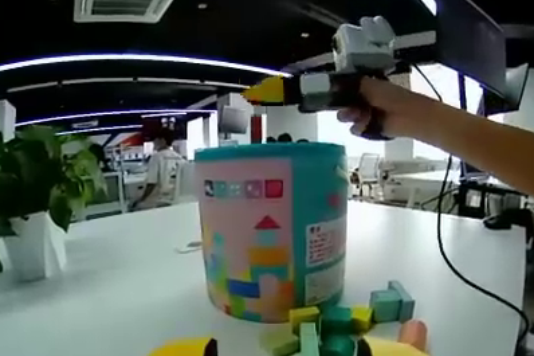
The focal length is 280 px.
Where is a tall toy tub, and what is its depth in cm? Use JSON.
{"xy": [271, 199], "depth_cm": 28.7}
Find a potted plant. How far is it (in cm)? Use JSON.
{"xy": [54, 180], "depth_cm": 38.6}
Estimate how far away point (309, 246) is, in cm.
30.6
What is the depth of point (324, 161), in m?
0.293
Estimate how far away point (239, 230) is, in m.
0.302
